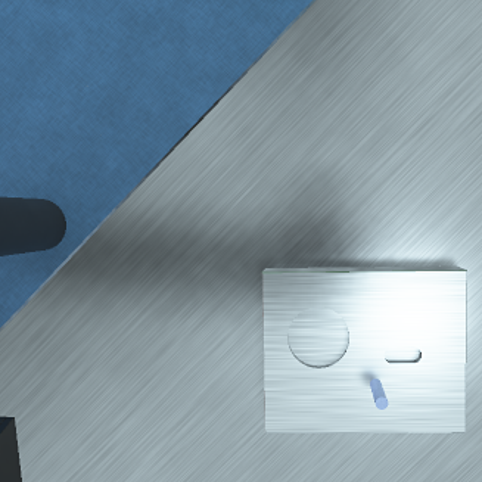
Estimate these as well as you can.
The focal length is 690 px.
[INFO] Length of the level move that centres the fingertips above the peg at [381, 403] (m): 0.06 m
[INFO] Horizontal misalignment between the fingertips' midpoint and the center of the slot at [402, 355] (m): 0.06 m
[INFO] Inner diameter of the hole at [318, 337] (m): 0.03 m
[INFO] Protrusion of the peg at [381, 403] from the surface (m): 0.04 m
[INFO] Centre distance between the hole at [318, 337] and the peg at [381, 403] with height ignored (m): 0.04 m
